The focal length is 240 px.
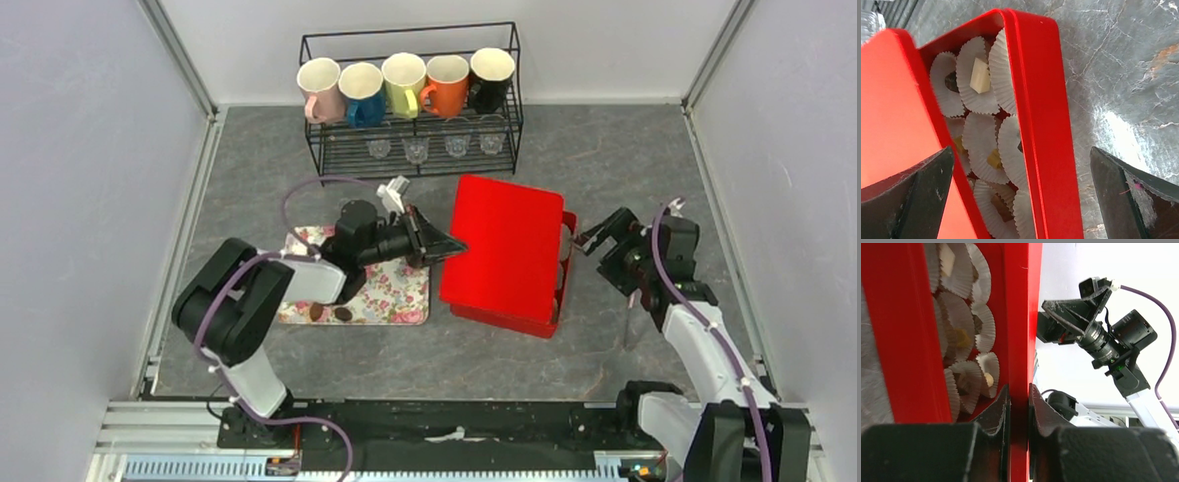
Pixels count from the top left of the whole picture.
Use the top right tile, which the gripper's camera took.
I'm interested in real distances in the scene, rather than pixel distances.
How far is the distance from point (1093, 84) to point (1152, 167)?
0.08 metres

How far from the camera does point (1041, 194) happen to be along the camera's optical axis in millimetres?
192

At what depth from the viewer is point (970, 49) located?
271 mm

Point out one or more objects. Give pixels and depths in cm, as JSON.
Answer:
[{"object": "box", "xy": [1044, 125], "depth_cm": 19.6}]

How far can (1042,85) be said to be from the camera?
0.644 ft

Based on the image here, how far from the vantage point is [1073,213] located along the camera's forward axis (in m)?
0.23

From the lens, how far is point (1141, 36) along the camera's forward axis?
0.569 feet

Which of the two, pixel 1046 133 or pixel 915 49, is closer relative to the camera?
pixel 915 49

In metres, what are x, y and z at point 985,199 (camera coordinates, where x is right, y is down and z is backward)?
(-0.043, 0.099, -0.301)

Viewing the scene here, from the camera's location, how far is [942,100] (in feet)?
1.02

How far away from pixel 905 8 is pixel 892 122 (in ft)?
0.93

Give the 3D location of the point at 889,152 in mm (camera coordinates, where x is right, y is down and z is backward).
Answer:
(-111, 28, -208)

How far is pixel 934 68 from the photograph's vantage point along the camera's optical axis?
0.31m

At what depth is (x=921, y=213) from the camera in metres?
0.10

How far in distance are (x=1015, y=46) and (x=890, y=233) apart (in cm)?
13.8

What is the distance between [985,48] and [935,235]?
19.3 cm

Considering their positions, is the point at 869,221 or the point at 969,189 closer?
the point at 869,221

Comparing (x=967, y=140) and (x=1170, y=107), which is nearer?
(x=1170, y=107)
